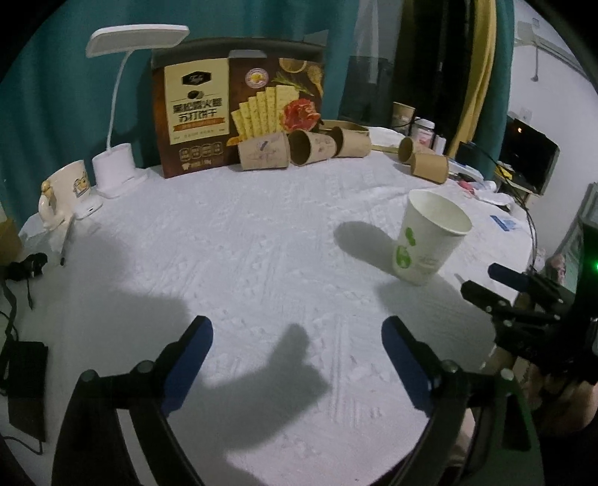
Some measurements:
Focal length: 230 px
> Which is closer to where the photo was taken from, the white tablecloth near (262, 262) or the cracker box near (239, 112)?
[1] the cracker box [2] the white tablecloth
[2] the white tablecloth
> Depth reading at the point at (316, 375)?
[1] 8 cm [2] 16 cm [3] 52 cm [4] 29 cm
[2] 16 cm
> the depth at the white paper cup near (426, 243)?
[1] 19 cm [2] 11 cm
[1] 19 cm
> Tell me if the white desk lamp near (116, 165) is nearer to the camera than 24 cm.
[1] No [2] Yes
[1] No
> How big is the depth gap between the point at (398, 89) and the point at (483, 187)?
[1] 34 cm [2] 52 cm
[2] 52 cm
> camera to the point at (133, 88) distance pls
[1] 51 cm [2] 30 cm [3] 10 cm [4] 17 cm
[2] 30 cm
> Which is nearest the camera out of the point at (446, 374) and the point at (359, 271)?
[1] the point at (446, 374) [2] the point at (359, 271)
[1] the point at (446, 374)
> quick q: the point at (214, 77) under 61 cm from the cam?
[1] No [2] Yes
[2] Yes
